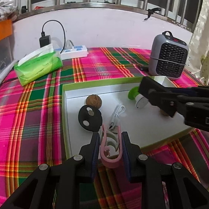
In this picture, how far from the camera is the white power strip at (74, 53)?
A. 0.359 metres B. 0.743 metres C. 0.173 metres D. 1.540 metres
A.
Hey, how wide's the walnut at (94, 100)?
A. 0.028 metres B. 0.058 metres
A.
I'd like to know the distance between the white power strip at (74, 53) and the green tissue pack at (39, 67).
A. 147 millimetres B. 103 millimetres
A.
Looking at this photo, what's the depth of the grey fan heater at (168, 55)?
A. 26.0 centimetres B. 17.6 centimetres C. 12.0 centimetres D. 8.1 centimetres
A.
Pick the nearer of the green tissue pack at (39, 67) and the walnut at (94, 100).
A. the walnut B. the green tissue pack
A.
